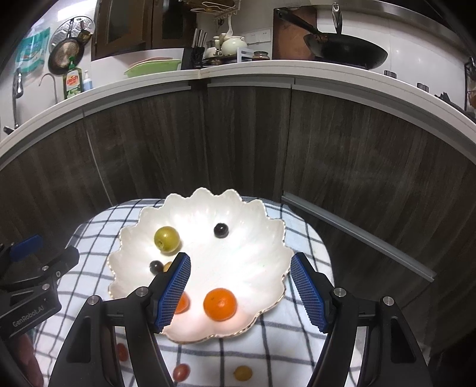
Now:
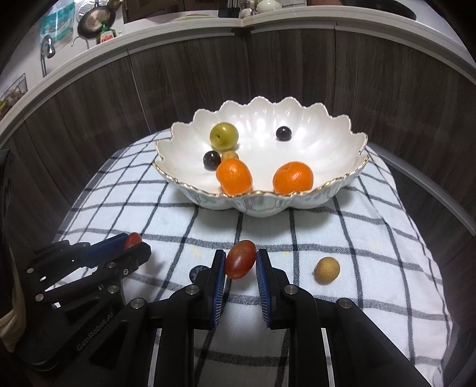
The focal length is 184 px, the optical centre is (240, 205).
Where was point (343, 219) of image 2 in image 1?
[265, 329]
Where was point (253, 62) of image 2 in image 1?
[208, 119]
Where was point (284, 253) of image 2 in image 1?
[214, 357]
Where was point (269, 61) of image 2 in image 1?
[223, 121]
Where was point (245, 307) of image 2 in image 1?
out of view
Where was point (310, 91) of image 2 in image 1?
[261, 158]
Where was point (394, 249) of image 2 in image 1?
[308, 352]
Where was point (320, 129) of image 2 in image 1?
[255, 231]
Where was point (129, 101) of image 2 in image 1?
[86, 168]
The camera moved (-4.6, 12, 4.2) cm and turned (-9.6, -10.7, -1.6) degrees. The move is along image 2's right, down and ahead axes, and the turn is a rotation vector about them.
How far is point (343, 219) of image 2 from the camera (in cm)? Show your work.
Match in image 1: (265, 329)
Lens distortion: too large to triangulate
Depth by eye ≈ 18.4 cm
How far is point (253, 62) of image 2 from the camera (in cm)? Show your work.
Match in image 1: (208, 119)
Lens distortion: too large to triangulate
Depth by eye ≈ 55.8 cm
